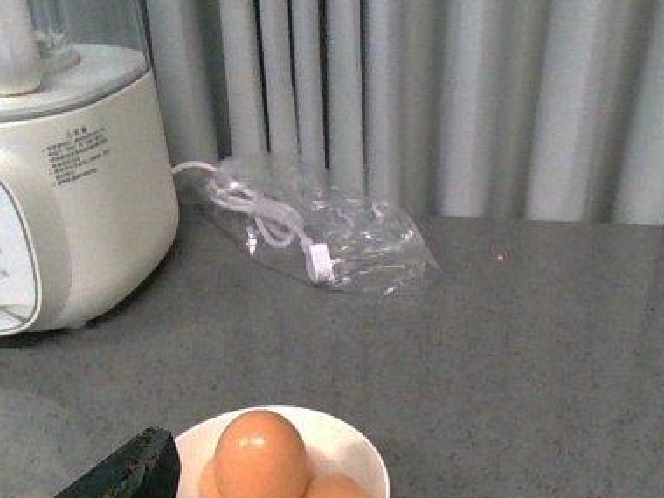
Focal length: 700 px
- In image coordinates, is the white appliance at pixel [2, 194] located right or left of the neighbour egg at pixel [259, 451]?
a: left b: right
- a
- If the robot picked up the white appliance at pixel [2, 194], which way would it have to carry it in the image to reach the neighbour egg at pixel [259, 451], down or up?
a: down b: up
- a
